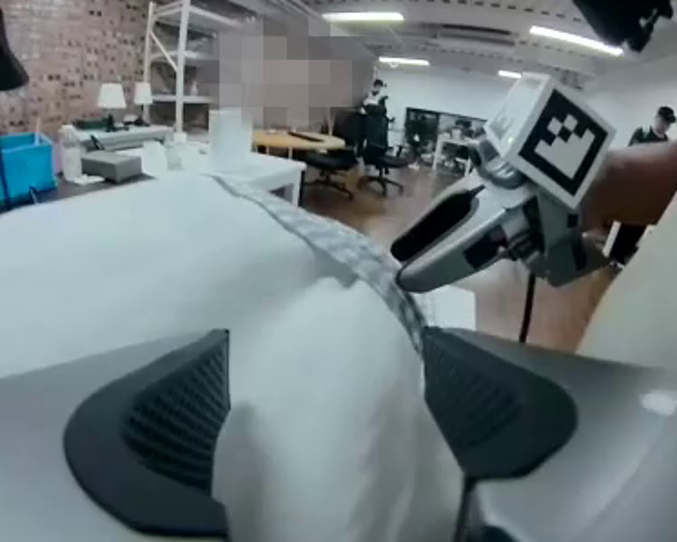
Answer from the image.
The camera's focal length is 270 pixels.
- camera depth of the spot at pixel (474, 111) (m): 4.60
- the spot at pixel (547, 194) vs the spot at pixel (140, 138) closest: spot at pixel (547, 194)
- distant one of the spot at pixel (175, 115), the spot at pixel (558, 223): spot at pixel (175, 115)
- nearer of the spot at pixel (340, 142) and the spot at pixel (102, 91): spot at pixel (102, 91)
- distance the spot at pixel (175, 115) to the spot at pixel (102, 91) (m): 1.27
